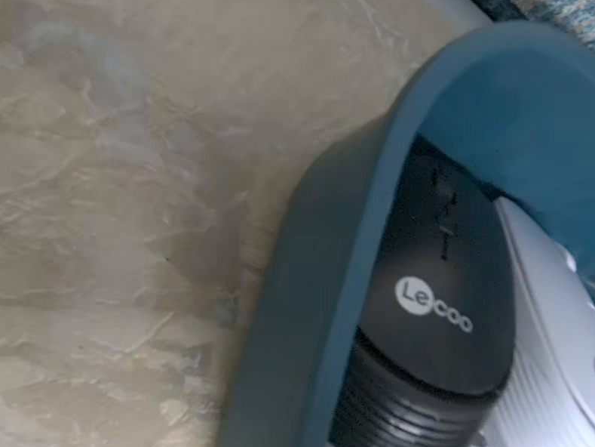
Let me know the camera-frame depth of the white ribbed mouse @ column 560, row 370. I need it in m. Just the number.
0.138
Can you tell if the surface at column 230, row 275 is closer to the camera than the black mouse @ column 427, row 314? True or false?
False
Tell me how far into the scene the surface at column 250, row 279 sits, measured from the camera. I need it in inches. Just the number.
6.1
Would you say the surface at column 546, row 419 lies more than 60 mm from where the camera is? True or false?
True
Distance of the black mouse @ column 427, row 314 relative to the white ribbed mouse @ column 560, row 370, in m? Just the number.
0.048
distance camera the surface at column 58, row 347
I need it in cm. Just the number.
12.7
